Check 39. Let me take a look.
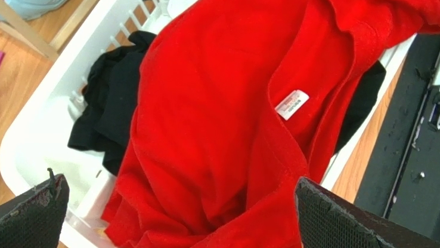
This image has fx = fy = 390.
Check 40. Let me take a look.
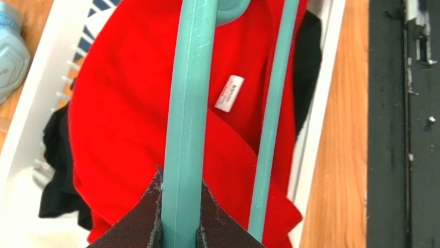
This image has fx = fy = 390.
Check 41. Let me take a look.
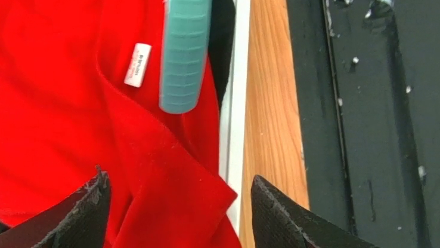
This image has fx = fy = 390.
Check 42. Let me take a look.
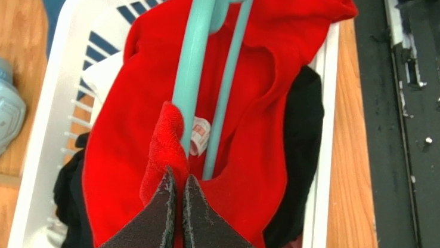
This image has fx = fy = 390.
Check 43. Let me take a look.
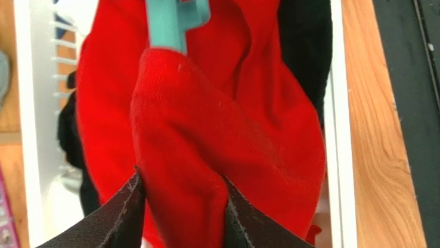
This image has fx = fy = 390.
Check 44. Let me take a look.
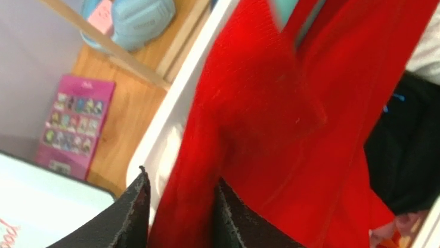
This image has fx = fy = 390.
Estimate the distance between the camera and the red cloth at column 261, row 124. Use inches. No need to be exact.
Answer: 5 inches.
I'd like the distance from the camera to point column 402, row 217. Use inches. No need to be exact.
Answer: 15 inches.
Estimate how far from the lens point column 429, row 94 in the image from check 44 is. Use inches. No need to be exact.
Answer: 14 inches.
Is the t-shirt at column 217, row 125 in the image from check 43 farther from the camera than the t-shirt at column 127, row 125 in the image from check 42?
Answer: No.
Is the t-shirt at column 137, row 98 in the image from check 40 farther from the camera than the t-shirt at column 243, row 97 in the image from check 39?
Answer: No.
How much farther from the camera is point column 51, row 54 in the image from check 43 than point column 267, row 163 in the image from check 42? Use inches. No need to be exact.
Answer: 6 inches.
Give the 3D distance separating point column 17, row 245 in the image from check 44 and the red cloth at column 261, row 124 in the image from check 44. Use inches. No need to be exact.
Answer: 23 inches.
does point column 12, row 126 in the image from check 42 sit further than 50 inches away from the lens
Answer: No.
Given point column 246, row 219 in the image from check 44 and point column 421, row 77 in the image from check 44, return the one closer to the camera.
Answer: Point column 246, row 219 in the image from check 44.
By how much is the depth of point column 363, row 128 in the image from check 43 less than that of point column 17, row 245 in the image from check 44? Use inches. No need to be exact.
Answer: 6 inches.
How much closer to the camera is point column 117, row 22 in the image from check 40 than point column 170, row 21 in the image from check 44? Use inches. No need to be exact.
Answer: 15 inches.
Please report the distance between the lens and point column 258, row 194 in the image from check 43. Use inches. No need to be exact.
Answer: 6 inches.
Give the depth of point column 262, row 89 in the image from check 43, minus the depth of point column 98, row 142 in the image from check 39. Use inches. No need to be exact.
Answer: -7 inches.
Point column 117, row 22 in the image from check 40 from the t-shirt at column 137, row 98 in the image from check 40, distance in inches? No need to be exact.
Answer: 3 inches.
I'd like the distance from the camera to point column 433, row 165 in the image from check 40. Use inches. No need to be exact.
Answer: 16 inches.
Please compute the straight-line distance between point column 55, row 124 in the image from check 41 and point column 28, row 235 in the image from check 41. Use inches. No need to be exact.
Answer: 6 inches.
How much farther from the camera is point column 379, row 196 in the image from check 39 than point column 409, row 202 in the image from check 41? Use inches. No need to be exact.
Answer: 4 inches.
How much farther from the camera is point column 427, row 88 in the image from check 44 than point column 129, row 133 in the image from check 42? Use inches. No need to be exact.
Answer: 2 inches.
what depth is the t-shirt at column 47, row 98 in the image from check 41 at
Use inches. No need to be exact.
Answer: 9 inches.
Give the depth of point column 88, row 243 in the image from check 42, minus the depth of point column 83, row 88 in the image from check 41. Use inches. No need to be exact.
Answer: 5 inches.
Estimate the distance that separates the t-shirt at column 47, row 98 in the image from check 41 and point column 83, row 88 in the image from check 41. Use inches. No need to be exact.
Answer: 1 inch.
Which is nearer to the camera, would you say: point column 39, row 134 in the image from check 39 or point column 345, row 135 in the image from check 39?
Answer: Point column 345, row 135 in the image from check 39.
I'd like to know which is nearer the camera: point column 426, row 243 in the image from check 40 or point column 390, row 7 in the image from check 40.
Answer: Point column 426, row 243 in the image from check 40.
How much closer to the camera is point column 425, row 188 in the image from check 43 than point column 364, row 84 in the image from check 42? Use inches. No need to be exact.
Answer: 3 inches.
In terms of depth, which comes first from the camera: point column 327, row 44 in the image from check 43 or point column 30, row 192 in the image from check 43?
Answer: Point column 327, row 44 in the image from check 43.
